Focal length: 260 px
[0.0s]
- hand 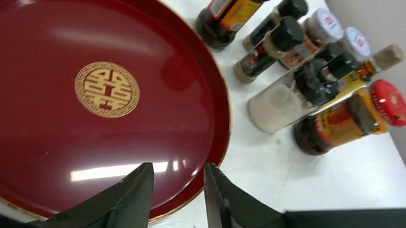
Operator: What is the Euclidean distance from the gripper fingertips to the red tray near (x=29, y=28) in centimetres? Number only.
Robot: 24.4
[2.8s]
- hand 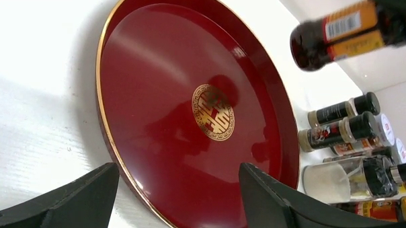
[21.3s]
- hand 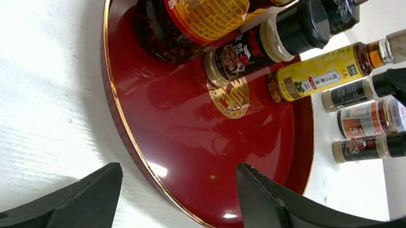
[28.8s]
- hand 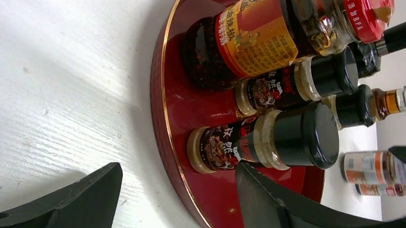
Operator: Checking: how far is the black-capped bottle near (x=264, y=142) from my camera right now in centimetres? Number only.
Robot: 16.5
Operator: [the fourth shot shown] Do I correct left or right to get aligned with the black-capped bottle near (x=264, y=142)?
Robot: right
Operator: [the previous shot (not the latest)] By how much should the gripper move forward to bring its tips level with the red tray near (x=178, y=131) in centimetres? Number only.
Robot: 6.6
